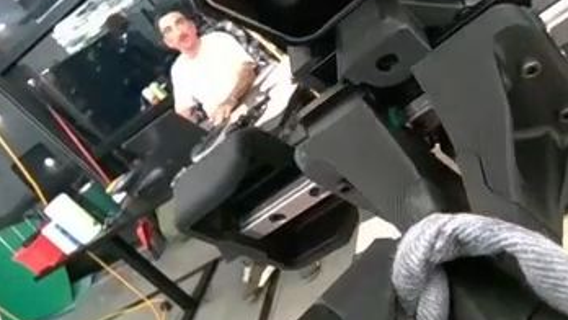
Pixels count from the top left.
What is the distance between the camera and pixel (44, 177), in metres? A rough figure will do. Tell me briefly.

Looking through the camera, pixel (44, 177) is about 4.3 m away.

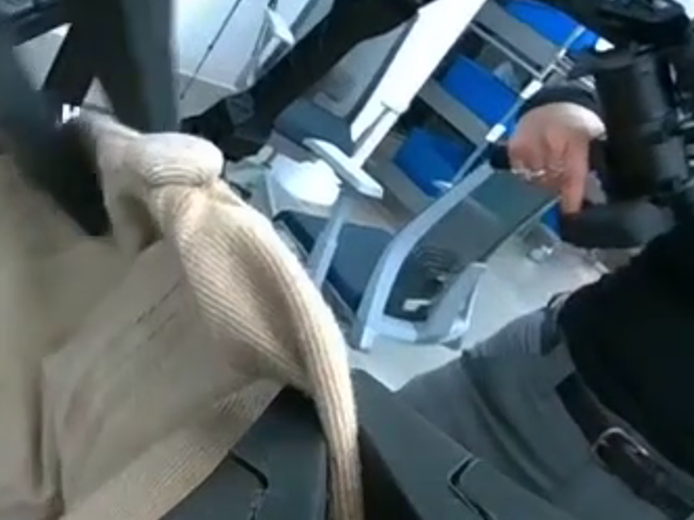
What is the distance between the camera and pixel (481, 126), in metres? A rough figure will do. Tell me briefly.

Looking through the camera, pixel (481, 126) is about 4.0 m away.

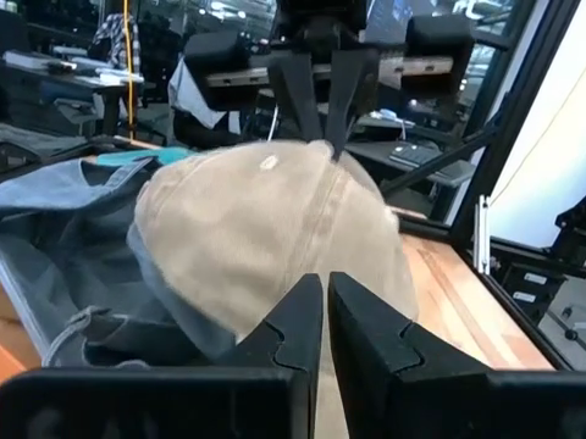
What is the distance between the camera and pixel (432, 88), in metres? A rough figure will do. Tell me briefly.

Looking through the camera, pixel (432, 88) is about 0.3 m away.

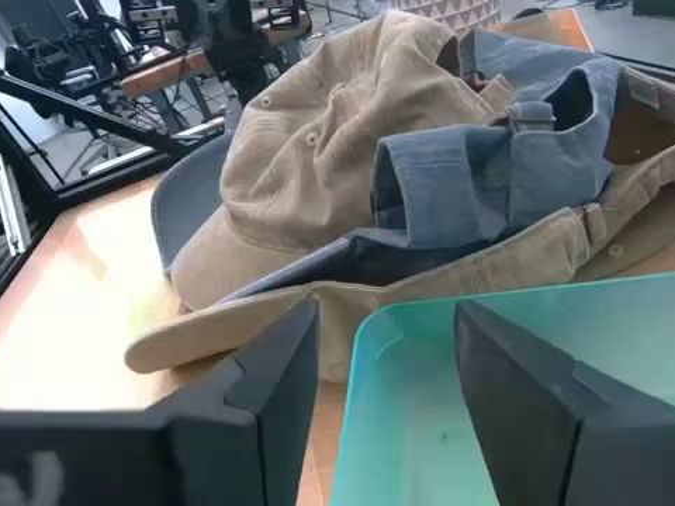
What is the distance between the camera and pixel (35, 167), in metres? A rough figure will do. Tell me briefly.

Looking through the camera, pixel (35, 167) is about 0.7 m away.

